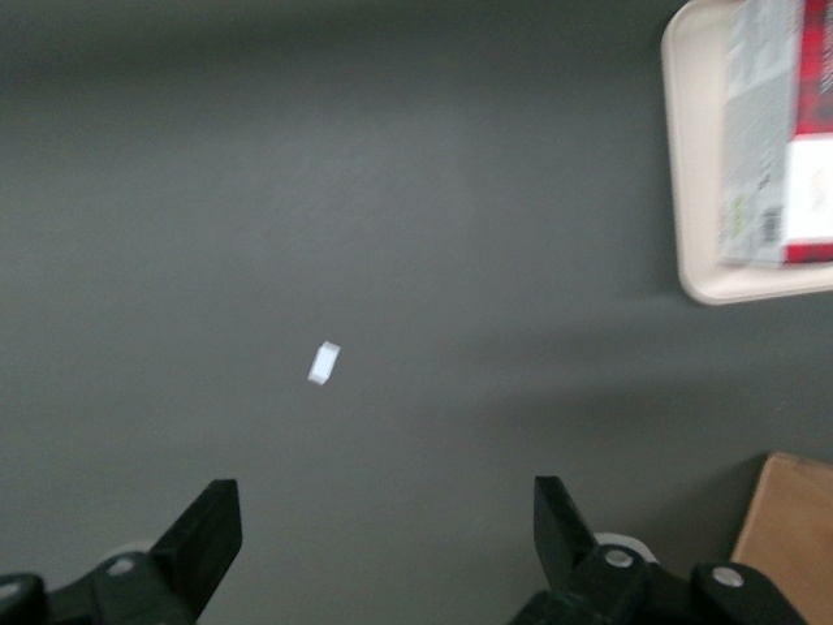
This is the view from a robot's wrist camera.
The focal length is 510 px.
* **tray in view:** Yes.
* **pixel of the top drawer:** Top drawer not found.
